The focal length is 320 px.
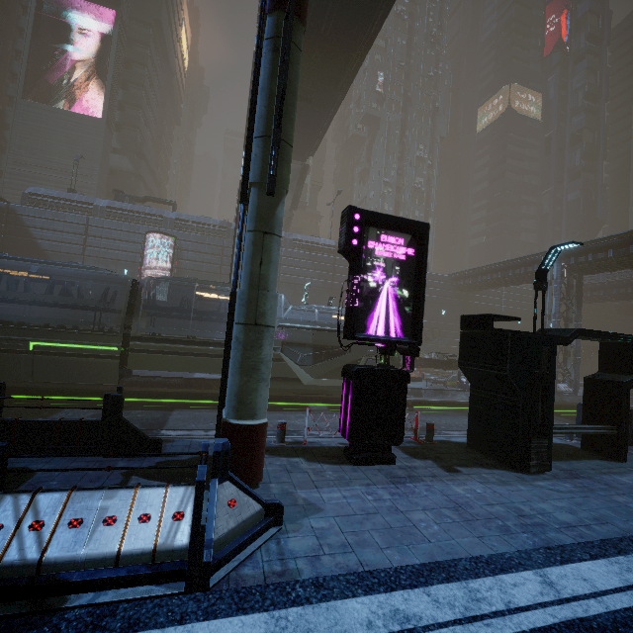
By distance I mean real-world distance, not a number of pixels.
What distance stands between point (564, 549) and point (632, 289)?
141 feet

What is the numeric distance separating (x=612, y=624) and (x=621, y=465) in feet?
25.5

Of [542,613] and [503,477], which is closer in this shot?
[542,613]

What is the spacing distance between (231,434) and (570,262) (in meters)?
31.1

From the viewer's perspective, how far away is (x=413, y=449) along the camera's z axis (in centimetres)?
881

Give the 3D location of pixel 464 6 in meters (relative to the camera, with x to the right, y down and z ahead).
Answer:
(35.27, -73.97, 75.50)

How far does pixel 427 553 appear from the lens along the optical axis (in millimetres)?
4457

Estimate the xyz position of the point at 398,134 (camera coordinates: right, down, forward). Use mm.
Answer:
(14123, -31585, 54781)

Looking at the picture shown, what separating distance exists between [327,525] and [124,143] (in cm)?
5304

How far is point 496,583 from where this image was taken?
4000 mm

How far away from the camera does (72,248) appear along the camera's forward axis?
28.5 m

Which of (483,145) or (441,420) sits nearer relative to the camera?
(441,420)

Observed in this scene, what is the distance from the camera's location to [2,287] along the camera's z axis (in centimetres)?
2698

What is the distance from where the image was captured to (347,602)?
138 inches

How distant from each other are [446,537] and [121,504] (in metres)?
4.64

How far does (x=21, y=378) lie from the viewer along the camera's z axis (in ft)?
43.1

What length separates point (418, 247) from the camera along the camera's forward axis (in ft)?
26.8

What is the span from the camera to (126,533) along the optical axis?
3.67 meters

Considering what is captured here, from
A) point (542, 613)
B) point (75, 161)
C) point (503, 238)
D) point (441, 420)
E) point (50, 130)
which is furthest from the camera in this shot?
point (503, 238)

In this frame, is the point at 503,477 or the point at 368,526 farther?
the point at 503,477

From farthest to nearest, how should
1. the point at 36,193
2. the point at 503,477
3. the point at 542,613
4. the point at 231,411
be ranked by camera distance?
the point at 36,193
the point at 503,477
the point at 231,411
the point at 542,613

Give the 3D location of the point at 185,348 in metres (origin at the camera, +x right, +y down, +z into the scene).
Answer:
(-6.09, 1.49, 14.71)

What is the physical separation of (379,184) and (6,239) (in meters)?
48.4
